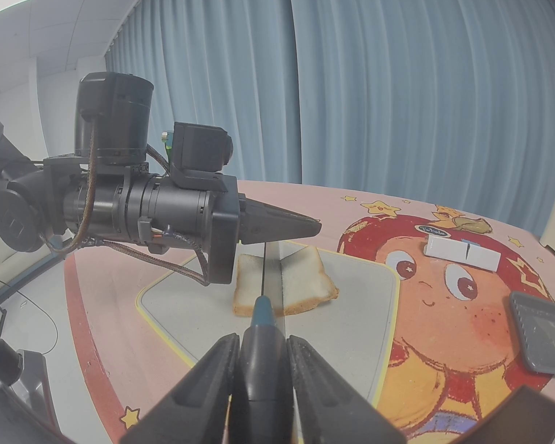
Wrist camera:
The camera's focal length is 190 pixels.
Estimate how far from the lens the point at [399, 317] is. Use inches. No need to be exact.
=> 6 in
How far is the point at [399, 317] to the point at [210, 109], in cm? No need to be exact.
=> 155 cm
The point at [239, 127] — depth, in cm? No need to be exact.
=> 118 cm
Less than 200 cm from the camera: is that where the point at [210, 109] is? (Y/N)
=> Y
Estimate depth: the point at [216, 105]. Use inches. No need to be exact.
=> 47 in
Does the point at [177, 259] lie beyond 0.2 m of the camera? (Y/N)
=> Y
